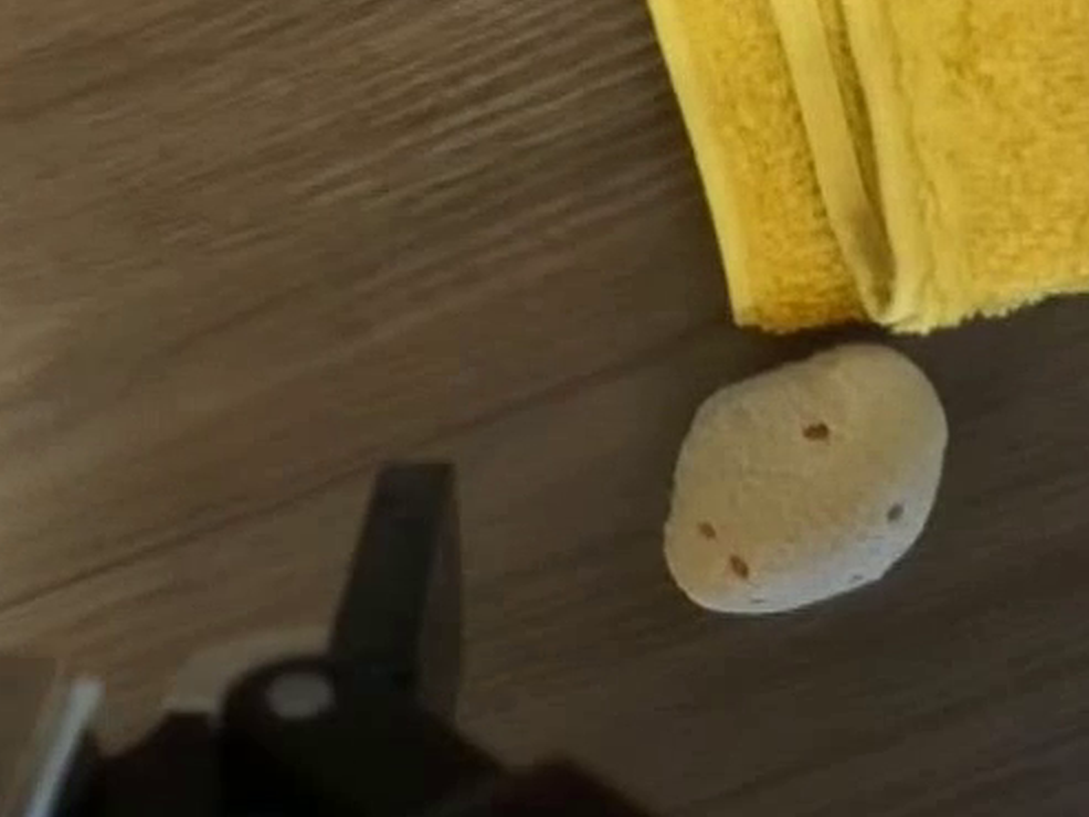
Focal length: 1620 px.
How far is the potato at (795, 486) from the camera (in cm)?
29.5
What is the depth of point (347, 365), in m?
0.296
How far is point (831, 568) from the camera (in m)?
0.297
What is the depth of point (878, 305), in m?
0.278
